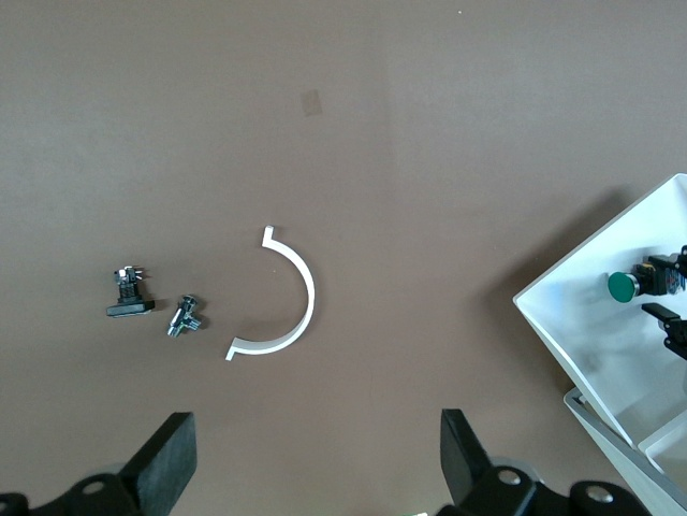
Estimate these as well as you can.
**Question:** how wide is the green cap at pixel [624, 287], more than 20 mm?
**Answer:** Yes

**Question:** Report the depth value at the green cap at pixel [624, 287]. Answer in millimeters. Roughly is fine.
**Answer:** Roughly 517 mm.

